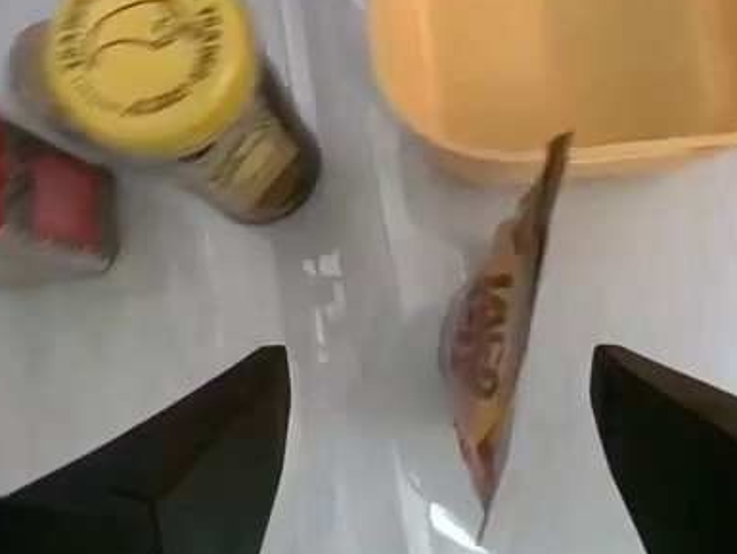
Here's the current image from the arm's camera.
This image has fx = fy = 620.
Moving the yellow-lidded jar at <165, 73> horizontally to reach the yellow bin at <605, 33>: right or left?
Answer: right
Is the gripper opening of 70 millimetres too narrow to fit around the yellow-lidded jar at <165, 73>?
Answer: no
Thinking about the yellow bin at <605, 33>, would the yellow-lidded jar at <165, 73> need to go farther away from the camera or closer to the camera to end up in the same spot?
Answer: farther
